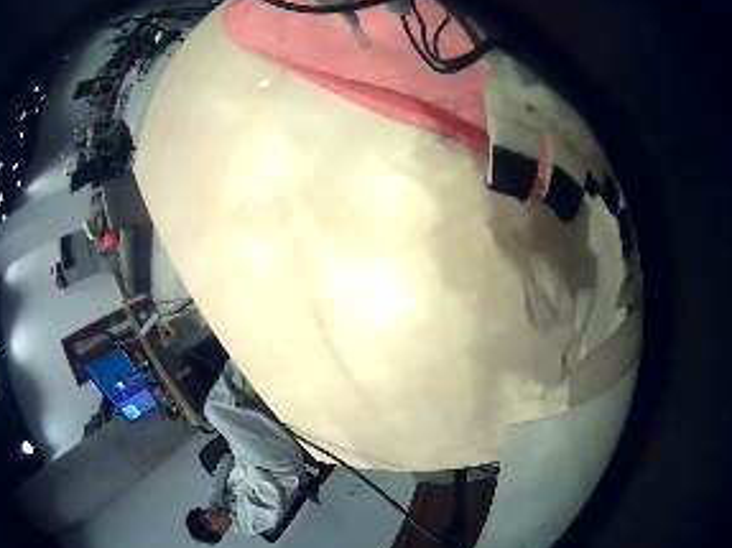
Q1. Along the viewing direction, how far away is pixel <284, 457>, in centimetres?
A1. About 54.9 centimetres.

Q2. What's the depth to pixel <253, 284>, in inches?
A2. About 6.7 inches.

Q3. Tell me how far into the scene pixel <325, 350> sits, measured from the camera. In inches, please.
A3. About 6.5 inches.

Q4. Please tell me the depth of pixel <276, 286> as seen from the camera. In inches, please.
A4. About 6.4 inches.

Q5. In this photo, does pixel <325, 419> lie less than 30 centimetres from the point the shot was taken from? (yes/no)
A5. Yes.

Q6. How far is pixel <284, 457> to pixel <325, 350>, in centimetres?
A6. About 88.1 centimetres.

